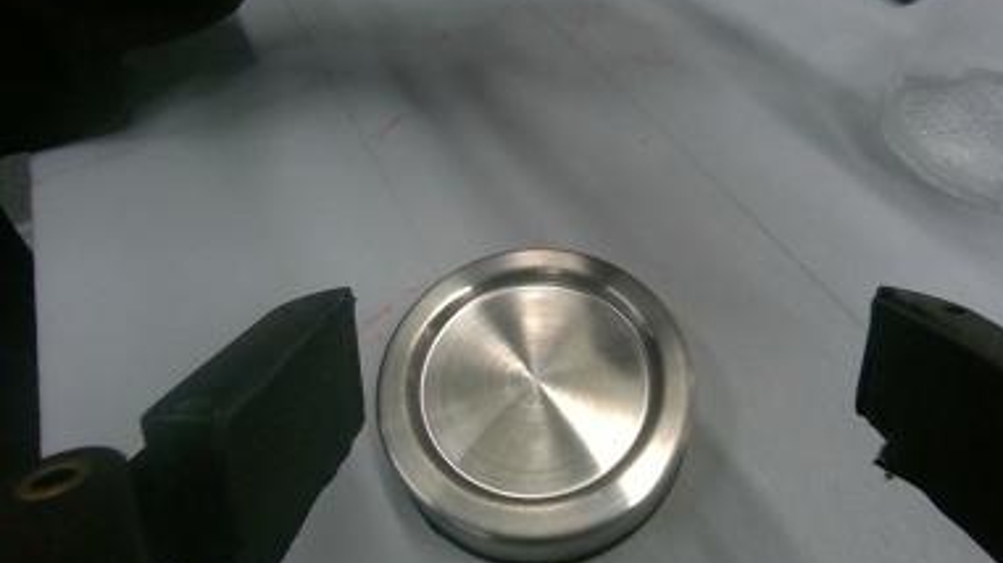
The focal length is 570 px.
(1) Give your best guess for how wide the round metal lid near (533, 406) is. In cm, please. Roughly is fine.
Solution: ~7cm
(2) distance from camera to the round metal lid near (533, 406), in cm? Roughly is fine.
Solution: ~13cm
